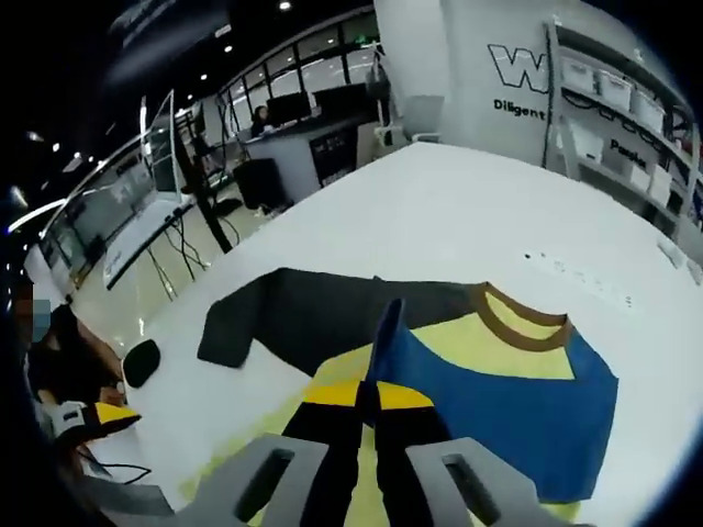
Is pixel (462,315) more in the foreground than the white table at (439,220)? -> Yes.
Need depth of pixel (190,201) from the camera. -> 35.7 cm.
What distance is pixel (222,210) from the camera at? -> 246.9 cm.
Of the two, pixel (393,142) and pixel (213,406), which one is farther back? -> Pixel (393,142).
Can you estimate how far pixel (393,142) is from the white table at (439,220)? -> 201.8 cm.
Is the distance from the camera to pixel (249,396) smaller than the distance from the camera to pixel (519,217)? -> Yes.
